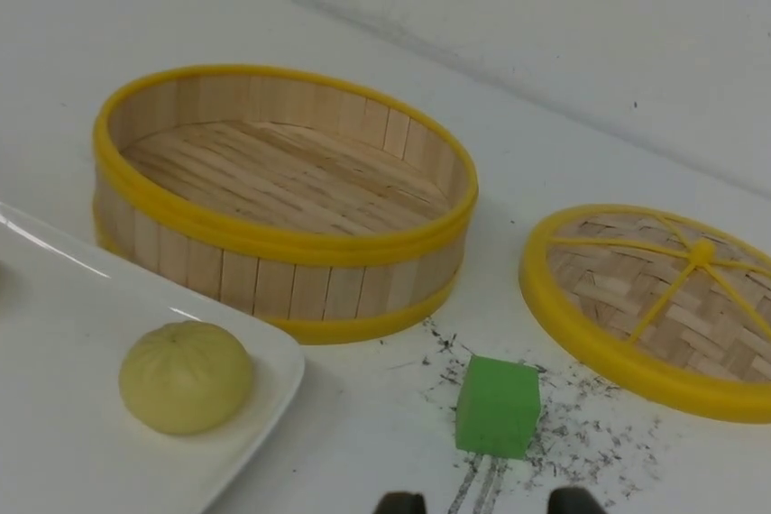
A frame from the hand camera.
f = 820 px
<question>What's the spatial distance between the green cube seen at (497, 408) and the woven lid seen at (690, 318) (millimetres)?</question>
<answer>The distance is about 167 mm.</answer>
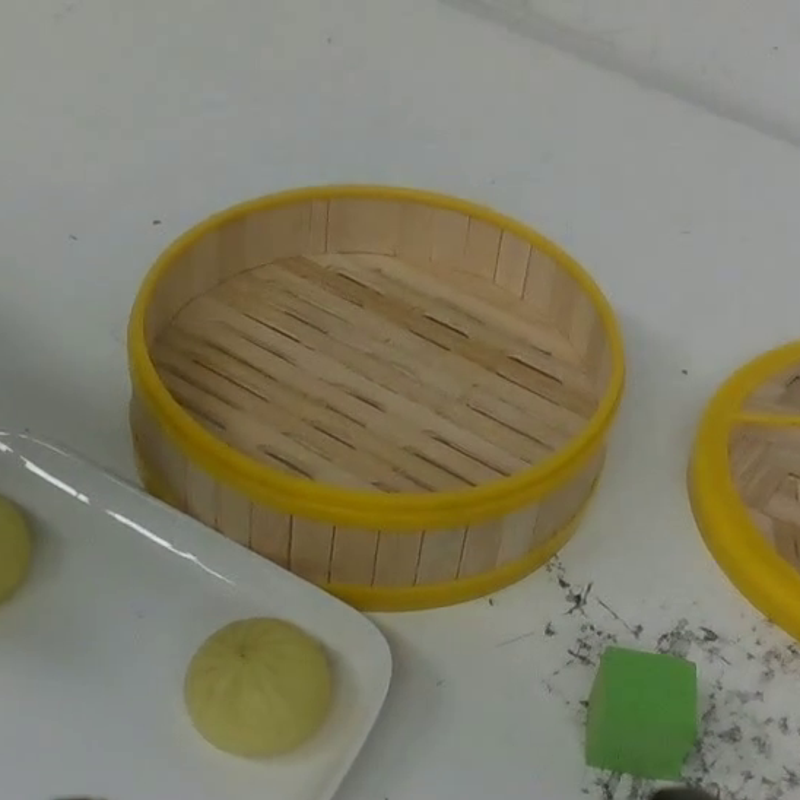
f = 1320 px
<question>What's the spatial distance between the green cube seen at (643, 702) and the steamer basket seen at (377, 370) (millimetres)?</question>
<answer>The distance is about 215 mm.</answer>
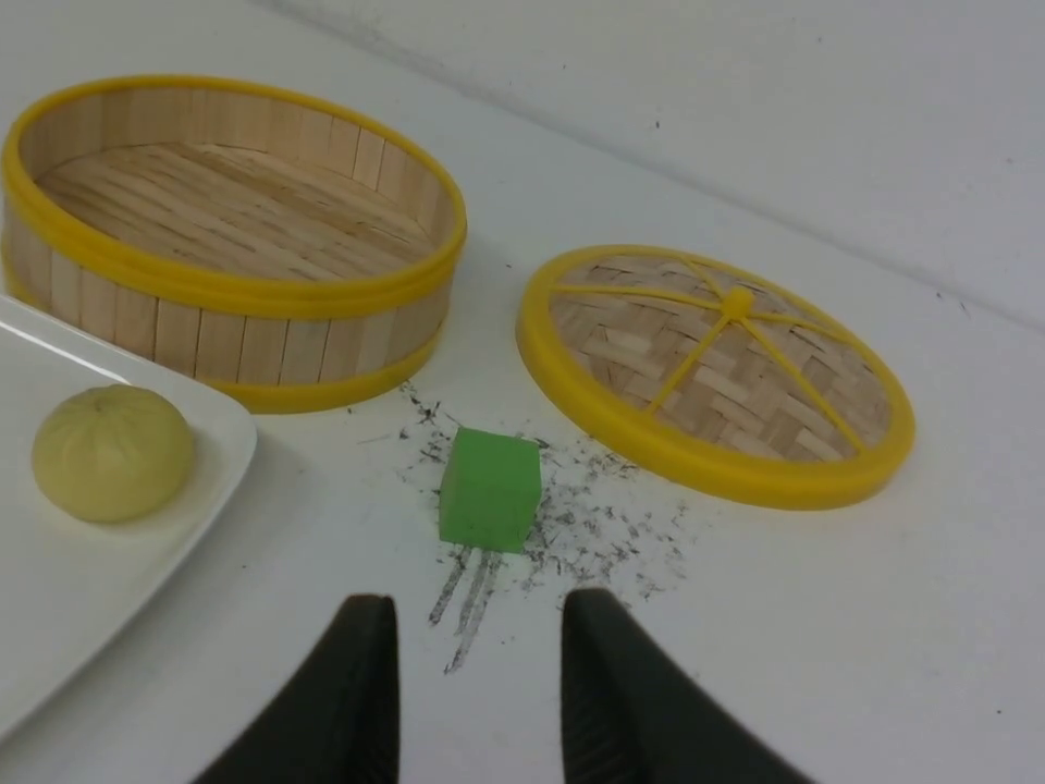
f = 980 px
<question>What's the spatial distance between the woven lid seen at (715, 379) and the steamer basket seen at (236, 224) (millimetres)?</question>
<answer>The distance is about 259 mm.</answer>
